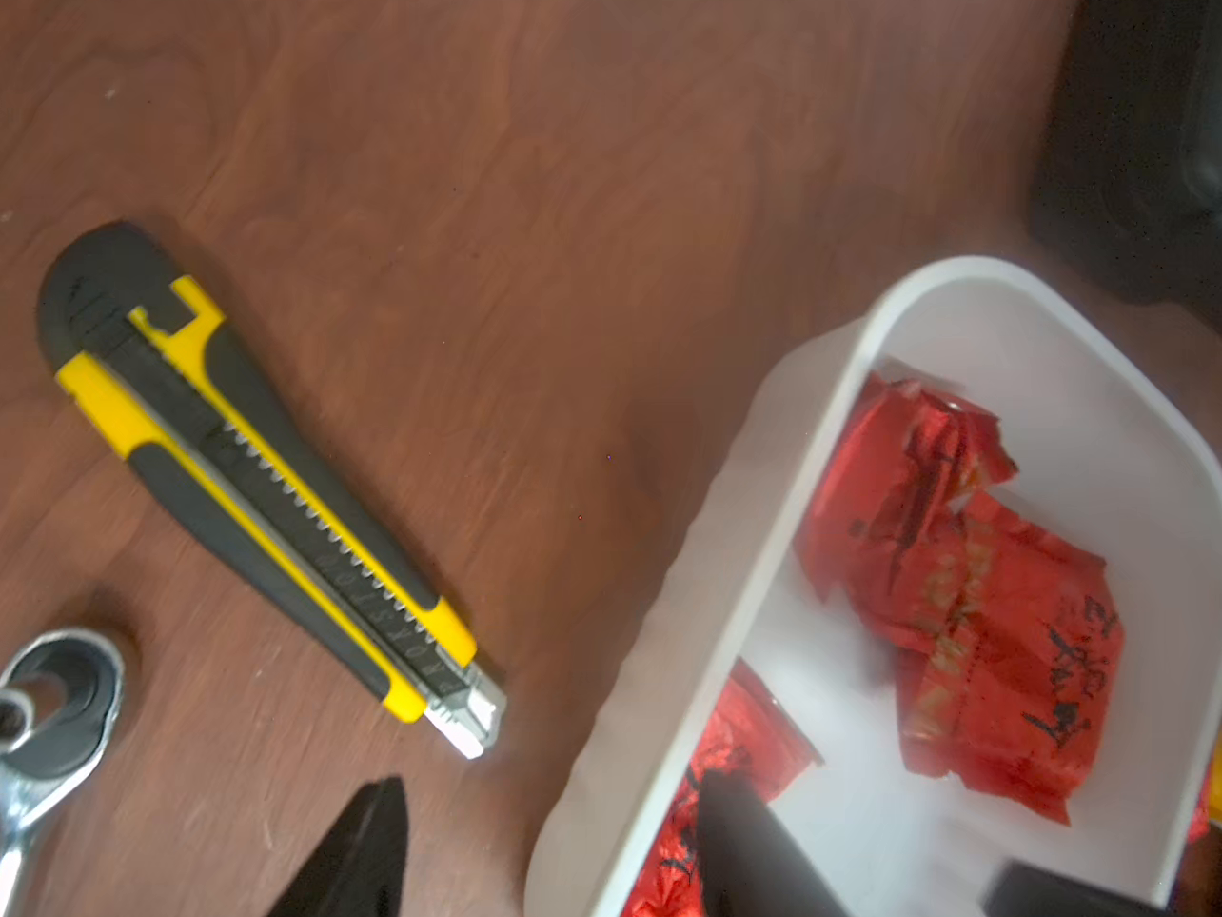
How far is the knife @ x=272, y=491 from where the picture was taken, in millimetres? 171 millimetres.
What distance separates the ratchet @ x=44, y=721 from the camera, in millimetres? 146 millimetres.
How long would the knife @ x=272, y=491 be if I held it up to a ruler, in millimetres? 167 millimetres.
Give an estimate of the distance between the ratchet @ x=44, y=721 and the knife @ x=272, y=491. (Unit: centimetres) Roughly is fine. 7 centimetres.
